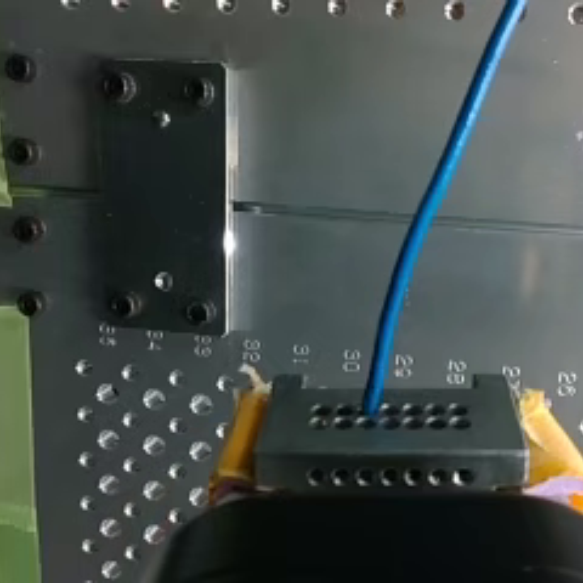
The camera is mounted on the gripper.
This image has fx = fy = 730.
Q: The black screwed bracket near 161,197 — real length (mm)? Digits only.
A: 97
